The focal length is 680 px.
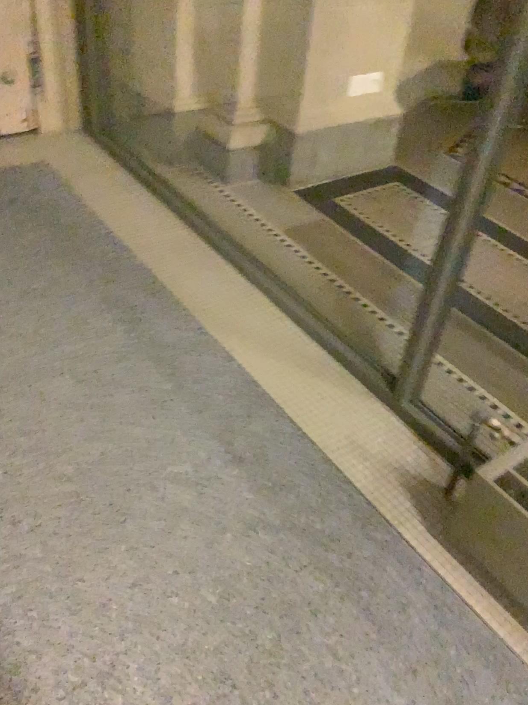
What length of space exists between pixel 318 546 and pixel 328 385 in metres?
0.54

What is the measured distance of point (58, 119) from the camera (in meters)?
3.05

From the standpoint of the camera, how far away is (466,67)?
390 cm

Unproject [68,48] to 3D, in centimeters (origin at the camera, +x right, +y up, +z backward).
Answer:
(-83, 129, -291)

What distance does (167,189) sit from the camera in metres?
2.74

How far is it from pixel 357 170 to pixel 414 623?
215 centimetres

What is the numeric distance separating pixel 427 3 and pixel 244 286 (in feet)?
7.07

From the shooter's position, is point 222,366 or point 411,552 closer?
point 411,552

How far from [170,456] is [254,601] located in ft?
1.42

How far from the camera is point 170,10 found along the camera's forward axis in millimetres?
2665

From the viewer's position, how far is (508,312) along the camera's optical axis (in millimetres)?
2375

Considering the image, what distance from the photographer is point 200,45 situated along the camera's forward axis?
107 inches

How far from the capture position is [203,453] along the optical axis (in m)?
1.71

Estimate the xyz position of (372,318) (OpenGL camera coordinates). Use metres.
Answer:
(0.36, 0.11, -2.26)

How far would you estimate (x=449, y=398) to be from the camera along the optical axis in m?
1.80

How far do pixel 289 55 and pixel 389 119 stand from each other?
1.95 feet

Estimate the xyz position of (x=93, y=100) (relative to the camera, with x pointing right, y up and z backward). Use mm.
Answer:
(-776, 1151, -3118)

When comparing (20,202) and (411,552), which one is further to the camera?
(20,202)

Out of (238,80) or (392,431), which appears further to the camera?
(238,80)

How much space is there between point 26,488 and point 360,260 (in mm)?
1450

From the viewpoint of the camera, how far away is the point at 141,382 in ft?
6.17

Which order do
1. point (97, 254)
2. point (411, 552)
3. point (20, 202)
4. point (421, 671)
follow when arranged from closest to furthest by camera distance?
point (421, 671), point (411, 552), point (97, 254), point (20, 202)

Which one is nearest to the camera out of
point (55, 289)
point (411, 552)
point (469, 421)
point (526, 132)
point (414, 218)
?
point (411, 552)
